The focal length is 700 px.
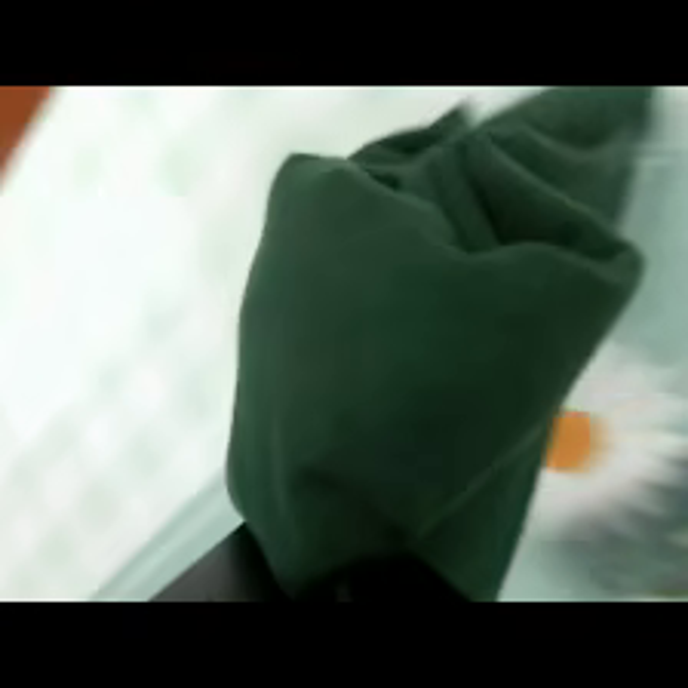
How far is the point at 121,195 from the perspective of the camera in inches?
23.69

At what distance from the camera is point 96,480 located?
657 millimetres

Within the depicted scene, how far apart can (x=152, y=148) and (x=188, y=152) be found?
41 mm

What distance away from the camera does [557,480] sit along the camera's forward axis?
42.0 centimetres

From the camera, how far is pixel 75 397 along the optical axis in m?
0.660

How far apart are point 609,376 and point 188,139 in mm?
359

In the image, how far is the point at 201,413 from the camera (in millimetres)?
576

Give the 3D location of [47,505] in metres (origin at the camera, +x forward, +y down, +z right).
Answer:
(0.701, 0.123, -0.250)

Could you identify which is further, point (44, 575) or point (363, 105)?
point (44, 575)

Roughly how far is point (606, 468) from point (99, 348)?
0.435 m

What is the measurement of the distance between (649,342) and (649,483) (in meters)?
0.079

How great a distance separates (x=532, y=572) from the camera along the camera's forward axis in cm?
43.7

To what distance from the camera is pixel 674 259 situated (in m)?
0.373

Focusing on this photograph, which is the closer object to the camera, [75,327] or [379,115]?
[379,115]

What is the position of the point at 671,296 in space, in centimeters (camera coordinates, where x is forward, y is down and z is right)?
(37.6, -4.6, 19.8)

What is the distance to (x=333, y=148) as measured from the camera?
48.4 centimetres

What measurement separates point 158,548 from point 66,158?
0.359m

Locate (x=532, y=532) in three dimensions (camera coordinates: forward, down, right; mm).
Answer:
(433, 93, 144)

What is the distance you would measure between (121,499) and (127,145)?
0.310 meters

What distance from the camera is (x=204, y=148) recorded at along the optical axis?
0.549 m

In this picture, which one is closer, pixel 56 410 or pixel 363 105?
pixel 363 105
